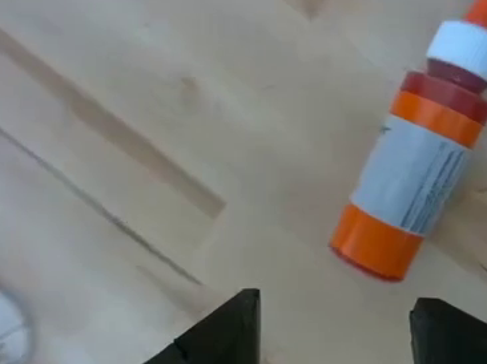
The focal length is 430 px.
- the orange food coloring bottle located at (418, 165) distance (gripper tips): 0.071 metres
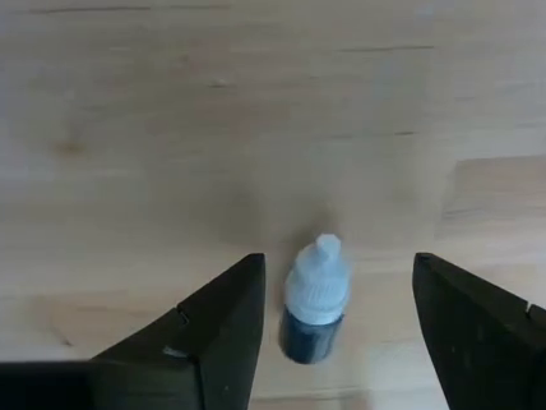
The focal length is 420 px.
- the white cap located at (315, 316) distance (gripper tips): 0.015 metres
